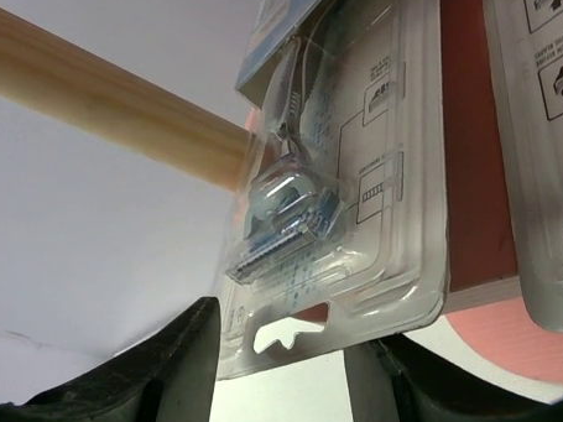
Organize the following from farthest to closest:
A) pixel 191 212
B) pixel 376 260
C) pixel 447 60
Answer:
pixel 191 212 > pixel 447 60 > pixel 376 260

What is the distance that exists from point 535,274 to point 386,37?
7.9 centimetres

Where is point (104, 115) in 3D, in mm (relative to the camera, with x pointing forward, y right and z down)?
(193, -69, -37)

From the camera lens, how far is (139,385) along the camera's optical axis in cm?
7.9

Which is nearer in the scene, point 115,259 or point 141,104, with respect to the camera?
point 141,104

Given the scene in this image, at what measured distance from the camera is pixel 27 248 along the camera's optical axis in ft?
1.71

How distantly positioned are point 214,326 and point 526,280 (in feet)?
0.28

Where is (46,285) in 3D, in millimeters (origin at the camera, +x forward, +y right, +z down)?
(612, -299, 95)

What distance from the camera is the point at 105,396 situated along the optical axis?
73 millimetres

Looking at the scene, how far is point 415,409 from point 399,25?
4.39 inches

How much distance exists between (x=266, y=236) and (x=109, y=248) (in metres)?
0.42

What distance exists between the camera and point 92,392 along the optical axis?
75 mm

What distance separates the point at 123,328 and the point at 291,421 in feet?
1.35

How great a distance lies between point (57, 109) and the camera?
18.7 cm

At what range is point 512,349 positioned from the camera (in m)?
0.27

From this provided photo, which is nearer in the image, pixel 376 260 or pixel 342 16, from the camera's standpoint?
pixel 376 260

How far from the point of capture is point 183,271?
0.57 m

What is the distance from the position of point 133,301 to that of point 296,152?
0.57 meters

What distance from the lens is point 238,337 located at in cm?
14.2

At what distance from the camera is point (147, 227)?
477 millimetres

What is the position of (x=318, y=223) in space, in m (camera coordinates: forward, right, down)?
(0.124, 0.009, 0.003)

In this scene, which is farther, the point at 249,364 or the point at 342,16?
the point at 342,16

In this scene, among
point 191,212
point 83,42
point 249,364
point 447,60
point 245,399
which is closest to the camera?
point 249,364
